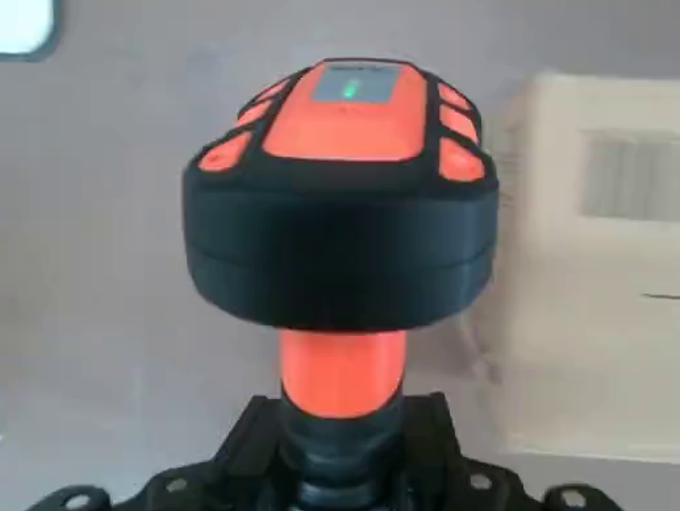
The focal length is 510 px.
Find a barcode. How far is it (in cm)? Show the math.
Pixel: (641, 175)
Edges: (640, 218), (645, 132)
Size in the image = √((645 − 640)² + (218 − 132)²) = 86 px
Physical size ≈ 4.1 cm
Depth = focal length × physical size ÷ size in the image = 510 × 4.1 ÷ 86 = 24.3 cm
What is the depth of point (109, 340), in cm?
52.1
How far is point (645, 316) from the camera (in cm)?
25.7
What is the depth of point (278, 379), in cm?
52.0
